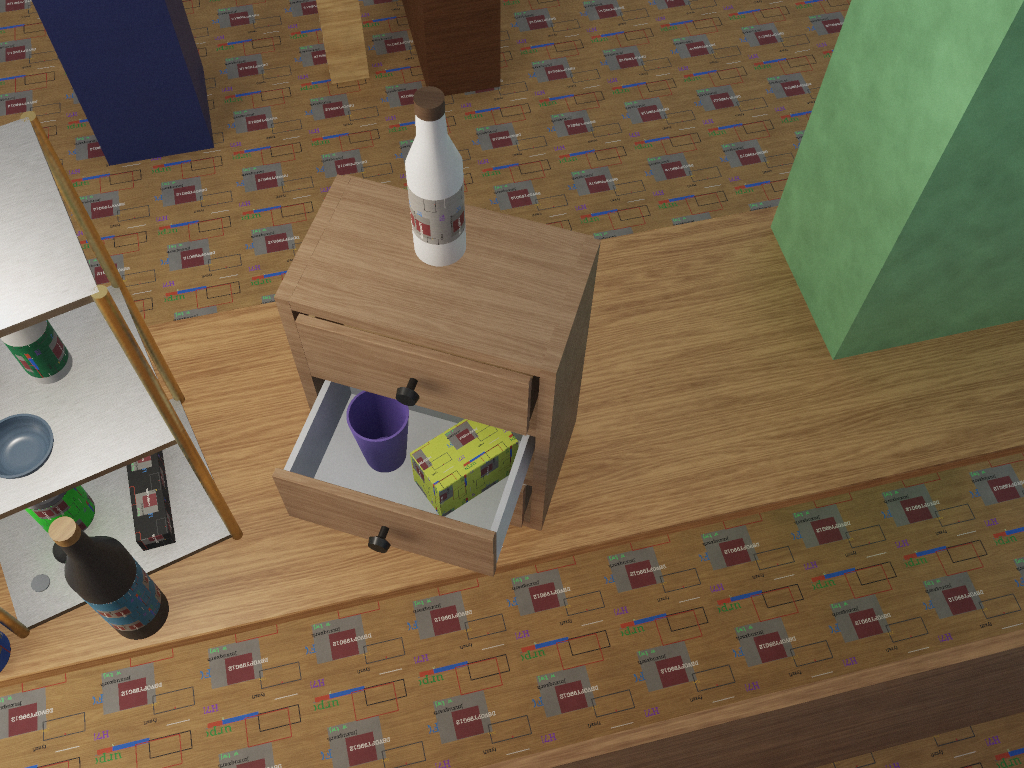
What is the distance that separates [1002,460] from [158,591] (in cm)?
175.0

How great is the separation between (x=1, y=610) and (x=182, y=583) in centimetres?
22.9

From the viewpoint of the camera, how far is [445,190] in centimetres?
108.2

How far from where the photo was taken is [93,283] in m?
0.982

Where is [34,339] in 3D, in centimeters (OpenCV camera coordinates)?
(-54.6, -5.1, 119.4)

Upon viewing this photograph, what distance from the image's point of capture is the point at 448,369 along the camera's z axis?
3.809ft

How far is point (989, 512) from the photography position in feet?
7.164

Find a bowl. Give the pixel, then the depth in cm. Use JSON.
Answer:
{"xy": [24, 445], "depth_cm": 122.0}

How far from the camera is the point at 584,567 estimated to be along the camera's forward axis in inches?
83.15

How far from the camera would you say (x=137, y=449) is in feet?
4.013

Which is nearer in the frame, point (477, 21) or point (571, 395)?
point (571, 395)

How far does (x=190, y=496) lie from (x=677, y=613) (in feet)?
3.312

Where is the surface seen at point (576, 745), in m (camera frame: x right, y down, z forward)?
(0.077, 0.432, 1.247)

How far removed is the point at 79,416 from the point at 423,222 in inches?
19.10

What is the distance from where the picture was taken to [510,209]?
2.577 metres

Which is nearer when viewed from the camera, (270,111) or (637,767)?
(637,767)

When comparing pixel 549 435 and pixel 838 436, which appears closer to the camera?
pixel 549 435

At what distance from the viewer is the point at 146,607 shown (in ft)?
4.466
